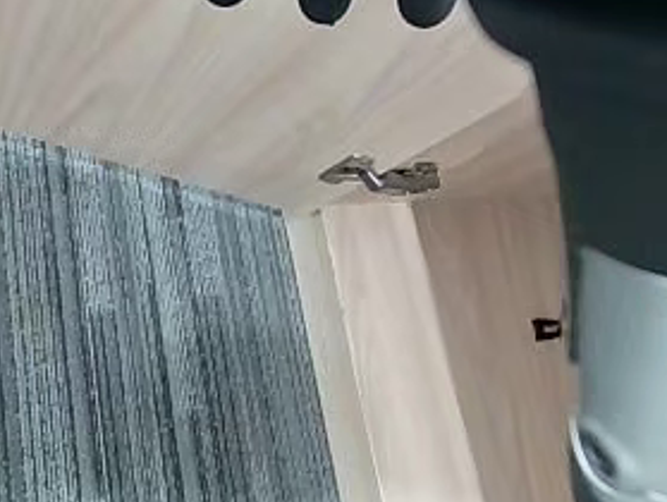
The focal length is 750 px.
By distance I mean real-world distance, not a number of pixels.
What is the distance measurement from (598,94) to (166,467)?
1.932 feet

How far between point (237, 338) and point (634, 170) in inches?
23.93

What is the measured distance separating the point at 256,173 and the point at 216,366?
0.175 meters

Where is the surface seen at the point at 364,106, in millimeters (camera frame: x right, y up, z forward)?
(21, 97, 496)

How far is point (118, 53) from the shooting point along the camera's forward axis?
1.486ft

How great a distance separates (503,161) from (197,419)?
0.334 meters

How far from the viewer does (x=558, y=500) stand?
723mm

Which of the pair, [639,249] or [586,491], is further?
[586,491]

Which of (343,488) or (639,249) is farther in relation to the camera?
(343,488)

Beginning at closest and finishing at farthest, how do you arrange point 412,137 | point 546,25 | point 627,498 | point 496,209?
1. point 546,25
2. point 627,498
3. point 412,137
4. point 496,209

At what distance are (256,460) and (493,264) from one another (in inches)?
11.74

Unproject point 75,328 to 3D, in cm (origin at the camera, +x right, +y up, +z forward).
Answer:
(-20.7, -6.1, 59.5)

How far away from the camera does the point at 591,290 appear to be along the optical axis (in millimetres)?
99

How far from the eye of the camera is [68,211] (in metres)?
0.612

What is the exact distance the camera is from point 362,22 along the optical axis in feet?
1.354

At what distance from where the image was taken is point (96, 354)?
600mm

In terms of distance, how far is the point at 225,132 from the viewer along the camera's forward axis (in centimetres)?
54.6

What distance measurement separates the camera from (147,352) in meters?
0.623

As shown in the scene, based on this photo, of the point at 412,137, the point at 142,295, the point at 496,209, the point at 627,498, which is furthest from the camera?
the point at 496,209

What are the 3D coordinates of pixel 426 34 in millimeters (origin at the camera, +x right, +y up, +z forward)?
(52, 122, 421)

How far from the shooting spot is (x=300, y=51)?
44.0 cm

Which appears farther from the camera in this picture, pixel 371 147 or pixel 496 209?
pixel 496 209

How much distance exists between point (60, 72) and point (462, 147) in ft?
0.967
